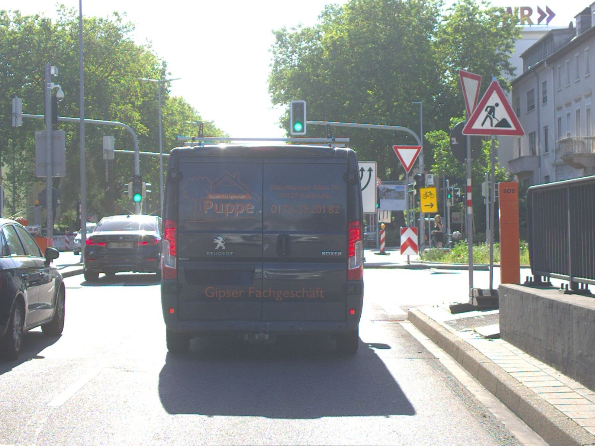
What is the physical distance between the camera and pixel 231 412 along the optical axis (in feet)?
31.5

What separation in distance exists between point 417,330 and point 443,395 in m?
5.79

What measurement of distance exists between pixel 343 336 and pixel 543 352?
193 centimetres

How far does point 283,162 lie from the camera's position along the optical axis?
1231cm

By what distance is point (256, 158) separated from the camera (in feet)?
40.3

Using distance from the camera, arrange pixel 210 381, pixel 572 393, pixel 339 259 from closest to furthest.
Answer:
pixel 572 393 < pixel 210 381 < pixel 339 259

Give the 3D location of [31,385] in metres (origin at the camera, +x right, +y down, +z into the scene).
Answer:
(-2.29, 1.40, 11.00)

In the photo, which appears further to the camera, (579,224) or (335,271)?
(335,271)

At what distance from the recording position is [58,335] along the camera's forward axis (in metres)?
14.5

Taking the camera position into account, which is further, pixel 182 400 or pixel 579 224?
pixel 579 224

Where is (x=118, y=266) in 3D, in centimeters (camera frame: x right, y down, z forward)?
(-377, 91, 2680)

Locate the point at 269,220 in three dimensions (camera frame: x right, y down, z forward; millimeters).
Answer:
(-272, -22, 12319)

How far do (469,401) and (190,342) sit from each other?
3.65 meters

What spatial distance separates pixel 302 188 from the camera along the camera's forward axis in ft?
40.3

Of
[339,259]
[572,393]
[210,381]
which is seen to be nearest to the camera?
[572,393]

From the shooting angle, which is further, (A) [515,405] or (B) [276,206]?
(B) [276,206]

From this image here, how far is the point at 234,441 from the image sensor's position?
8.48m

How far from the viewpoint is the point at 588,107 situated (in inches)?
2920

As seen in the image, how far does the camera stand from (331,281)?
40.3ft

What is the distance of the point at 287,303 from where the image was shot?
12.3 m

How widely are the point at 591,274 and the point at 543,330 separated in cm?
78

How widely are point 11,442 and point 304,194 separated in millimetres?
4748

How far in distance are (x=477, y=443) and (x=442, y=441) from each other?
0.27m
